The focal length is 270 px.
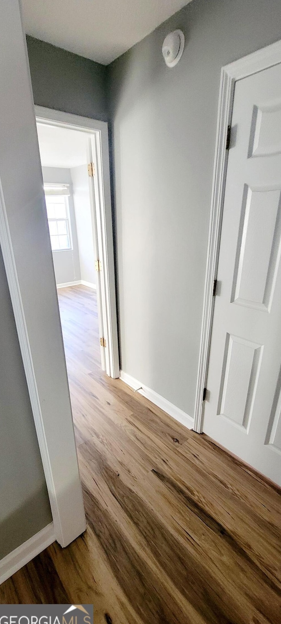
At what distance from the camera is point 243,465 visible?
166 centimetres

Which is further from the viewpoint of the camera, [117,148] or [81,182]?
[81,182]

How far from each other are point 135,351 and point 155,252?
2.94ft

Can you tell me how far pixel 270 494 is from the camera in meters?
1.48

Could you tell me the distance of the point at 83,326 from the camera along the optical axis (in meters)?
3.85

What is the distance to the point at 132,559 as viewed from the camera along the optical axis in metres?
1.19

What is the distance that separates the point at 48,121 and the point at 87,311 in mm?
2986

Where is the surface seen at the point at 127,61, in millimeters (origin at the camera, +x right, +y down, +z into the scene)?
(-78, -1566, 1726)

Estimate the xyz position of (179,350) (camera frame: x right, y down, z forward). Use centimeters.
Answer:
(27, 26, 188)

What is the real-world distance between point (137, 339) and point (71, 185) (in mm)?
4655

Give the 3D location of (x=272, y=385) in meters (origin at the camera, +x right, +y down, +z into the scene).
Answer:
(0.69, 0.39, 1.42)

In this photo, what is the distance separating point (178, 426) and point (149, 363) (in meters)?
0.52

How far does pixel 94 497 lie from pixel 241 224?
5.36 ft

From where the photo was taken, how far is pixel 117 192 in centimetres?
208

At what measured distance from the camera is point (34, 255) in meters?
0.85

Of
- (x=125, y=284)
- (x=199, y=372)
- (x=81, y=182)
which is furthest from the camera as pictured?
(x=81, y=182)

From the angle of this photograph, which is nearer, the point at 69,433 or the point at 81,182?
the point at 69,433

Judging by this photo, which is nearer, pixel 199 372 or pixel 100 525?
pixel 100 525

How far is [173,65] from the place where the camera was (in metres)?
1.47

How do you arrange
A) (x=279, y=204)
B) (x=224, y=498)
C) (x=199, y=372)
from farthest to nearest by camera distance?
(x=199, y=372)
(x=224, y=498)
(x=279, y=204)

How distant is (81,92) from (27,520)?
2434 mm

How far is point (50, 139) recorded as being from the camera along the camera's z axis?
334 centimetres

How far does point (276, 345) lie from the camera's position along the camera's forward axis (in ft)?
4.45
